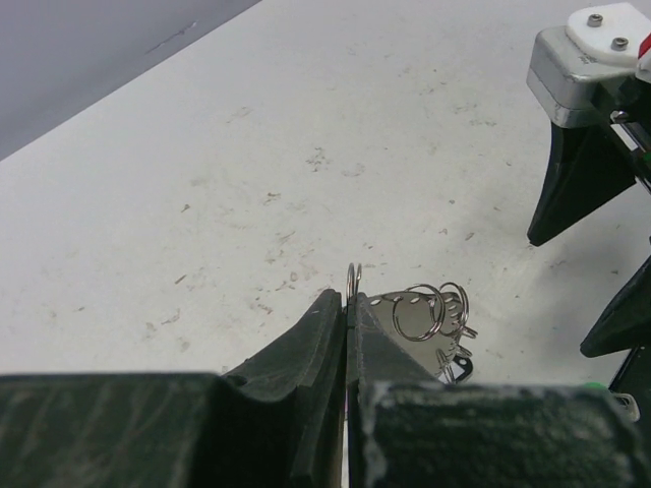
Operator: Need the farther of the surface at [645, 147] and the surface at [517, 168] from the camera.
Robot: the surface at [517, 168]
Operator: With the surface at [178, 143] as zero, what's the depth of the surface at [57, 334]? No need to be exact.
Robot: roughly -135 millimetres
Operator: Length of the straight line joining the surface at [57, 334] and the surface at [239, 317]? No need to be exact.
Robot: roughly 174 millimetres
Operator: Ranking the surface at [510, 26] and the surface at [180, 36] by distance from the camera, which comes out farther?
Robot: the surface at [180, 36]
